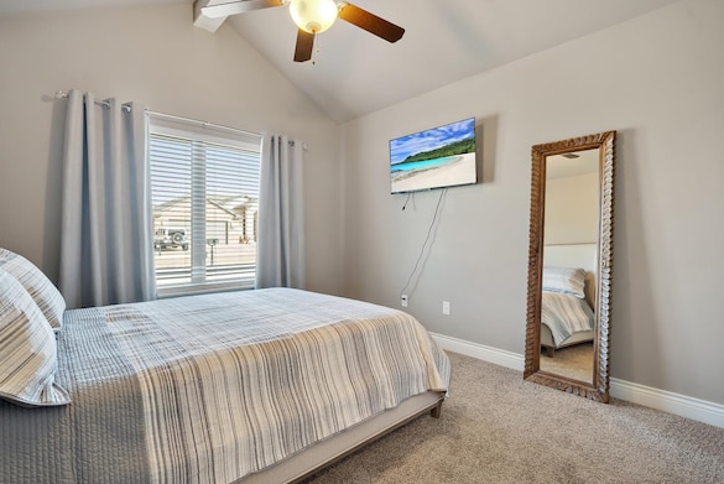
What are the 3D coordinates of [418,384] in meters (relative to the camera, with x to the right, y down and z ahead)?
(0.30, 0.76, 1.82)

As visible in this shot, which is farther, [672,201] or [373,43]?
[373,43]

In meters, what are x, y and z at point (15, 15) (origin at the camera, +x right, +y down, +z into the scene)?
(-2.31, -1.51, 2.26)

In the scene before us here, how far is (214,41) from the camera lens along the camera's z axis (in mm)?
3201

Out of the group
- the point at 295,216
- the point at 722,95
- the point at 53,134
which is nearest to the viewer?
the point at 722,95

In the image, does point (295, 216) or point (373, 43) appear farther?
point (295, 216)

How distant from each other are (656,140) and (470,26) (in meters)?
1.48

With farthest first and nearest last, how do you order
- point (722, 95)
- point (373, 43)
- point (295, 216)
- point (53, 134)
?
point (295, 216) → point (373, 43) → point (53, 134) → point (722, 95)

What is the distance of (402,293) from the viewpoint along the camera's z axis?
11.8 ft

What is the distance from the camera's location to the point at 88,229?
2.46 m

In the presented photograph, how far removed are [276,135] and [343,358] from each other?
8.74ft

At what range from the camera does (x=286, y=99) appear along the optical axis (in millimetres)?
3711

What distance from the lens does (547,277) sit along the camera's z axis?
258 cm

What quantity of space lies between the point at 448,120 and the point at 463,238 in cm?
110

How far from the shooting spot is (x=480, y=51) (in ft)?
9.07

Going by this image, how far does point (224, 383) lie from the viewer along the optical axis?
1.21 metres

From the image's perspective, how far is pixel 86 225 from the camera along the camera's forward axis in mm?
2471

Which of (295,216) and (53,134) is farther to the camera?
(295,216)

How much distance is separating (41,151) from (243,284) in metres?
1.84

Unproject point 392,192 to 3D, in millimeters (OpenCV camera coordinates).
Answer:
(318, -512, 3561)

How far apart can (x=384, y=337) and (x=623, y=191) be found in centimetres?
186

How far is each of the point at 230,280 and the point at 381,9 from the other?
2.72m

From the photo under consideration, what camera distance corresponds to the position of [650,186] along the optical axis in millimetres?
2182
